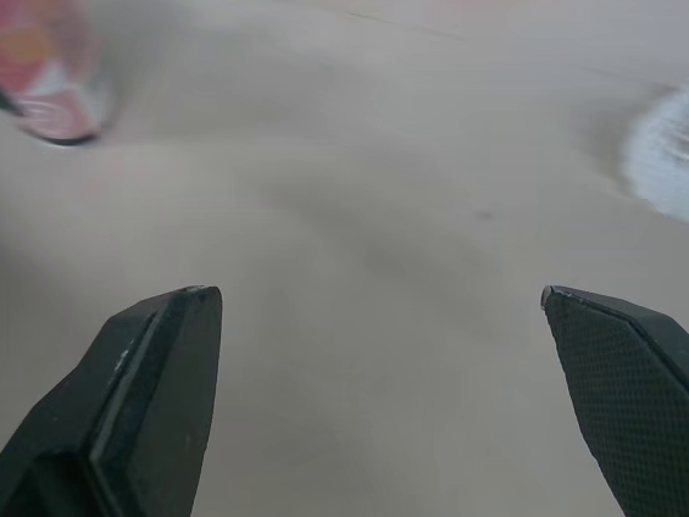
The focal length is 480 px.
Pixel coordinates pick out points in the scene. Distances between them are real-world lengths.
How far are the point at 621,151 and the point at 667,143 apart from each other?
0.87 inches

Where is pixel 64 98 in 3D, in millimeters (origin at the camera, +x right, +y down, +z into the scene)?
(-156, -89, 261)

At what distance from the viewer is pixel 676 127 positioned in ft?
0.760

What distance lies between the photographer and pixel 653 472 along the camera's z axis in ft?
0.223

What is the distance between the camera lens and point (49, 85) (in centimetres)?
25.1

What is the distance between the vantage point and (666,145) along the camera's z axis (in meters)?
0.226

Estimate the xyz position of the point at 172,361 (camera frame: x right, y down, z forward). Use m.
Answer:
(-0.025, 0.015, 0.068)

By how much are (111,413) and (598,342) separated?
0.076 metres

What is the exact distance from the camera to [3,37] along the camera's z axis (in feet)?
0.725

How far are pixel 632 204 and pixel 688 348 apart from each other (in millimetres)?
166

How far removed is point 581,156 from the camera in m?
0.229

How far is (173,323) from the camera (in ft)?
0.237

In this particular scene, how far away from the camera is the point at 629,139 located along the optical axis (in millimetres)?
231

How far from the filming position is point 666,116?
0.237 metres

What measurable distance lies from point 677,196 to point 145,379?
23.1cm

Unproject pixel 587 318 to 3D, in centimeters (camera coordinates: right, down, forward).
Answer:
(4.3, 1.1, 8.5)

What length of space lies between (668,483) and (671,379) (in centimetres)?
1.4
